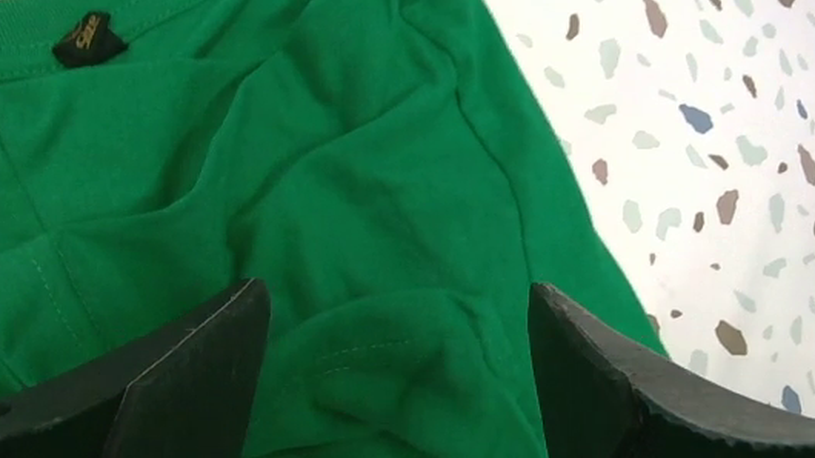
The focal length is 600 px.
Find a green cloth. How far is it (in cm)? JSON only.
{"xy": [316, 122], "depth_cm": 18.8}
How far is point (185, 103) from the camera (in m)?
0.173
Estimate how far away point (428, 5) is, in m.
0.212
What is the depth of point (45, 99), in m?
0.156
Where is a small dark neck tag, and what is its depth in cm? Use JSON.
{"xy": [89, 43], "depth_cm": 16.7}
